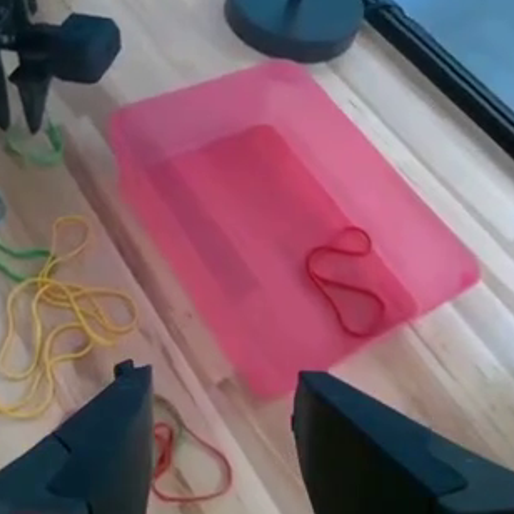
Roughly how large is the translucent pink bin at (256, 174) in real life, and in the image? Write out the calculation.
Actual span: about 25.2 cm
Opposite edges: (203, 83), (371, 340)
Span in pixels = sqrt((371 - 203)^2 + (340 - 83)^2) = 307 px
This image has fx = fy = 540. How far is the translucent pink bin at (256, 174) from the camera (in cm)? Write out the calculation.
Distance = focal length * actual span / span in pixels = 540 * 25.2 / 307 = 44.3 cm
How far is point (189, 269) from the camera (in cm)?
43.3
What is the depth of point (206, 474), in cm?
35.9
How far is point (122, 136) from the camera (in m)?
0.436
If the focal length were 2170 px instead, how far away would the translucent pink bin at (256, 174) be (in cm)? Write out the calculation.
Distance = focal length * actual span / span in pixels = 2170 * 25.2 / 307 = 178.1 cm
